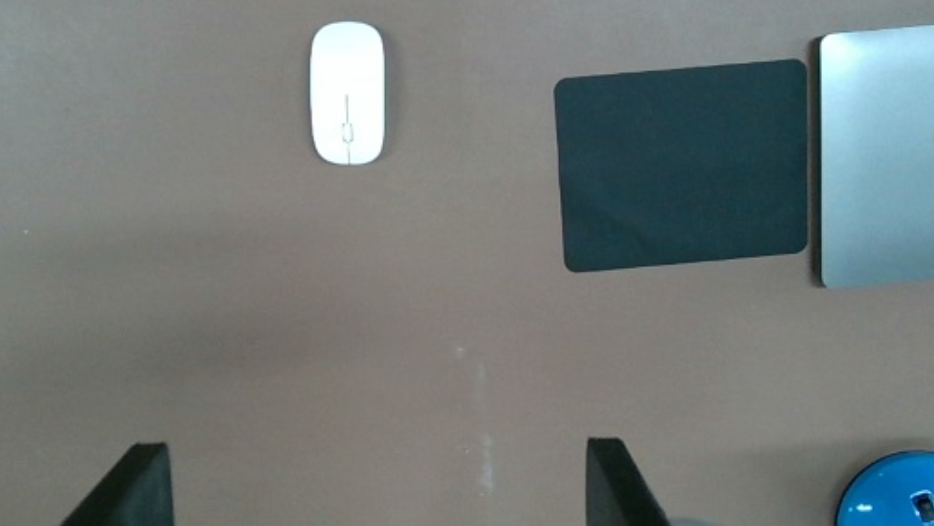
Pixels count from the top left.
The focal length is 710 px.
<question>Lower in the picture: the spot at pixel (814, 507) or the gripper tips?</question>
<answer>The spot at pixel (814, 507).</answer>
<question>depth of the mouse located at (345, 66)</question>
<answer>548 mm.</answer>
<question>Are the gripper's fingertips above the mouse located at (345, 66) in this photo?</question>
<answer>No.</answer>
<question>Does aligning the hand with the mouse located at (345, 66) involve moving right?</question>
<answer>No.</answer>
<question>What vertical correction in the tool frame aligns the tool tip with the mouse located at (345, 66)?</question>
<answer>Up: 122 mm.</answer>
